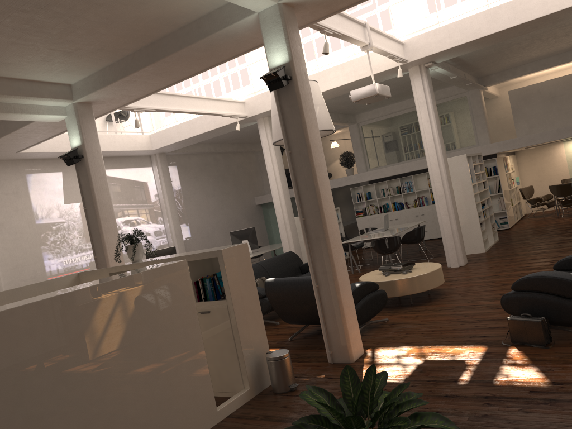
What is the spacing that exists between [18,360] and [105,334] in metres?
0.82

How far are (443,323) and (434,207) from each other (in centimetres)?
1101

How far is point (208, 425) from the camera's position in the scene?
555 cm

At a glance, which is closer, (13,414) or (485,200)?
(13,414)

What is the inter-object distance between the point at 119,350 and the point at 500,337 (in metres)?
4.83

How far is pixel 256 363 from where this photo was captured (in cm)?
641

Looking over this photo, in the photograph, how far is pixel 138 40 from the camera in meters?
7.85

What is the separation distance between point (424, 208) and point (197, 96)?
32.3 ft

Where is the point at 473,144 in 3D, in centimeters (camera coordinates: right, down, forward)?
(674, -250, 1777)

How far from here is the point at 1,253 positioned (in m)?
12.7

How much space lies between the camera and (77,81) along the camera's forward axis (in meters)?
9.17

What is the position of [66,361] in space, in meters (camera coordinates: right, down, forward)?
(-1.91, 1.28, 4.32)

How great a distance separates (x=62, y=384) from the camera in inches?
168

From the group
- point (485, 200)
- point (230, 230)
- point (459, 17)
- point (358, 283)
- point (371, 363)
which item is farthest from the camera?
point (230, 230)

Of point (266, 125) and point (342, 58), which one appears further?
point (266, 125)

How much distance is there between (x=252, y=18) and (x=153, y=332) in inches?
178

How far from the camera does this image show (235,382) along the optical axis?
6.34m

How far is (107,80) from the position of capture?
8726 mm

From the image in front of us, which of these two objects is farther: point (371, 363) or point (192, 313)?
point (371, 363)

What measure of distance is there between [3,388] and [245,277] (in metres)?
3.17

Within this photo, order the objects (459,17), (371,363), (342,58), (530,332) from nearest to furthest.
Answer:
(530,332), (371,363), (459,17), (342,58)

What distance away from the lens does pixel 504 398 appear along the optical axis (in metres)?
4.87

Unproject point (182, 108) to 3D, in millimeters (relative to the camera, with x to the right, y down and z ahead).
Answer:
(-2494, -2561, 11986)
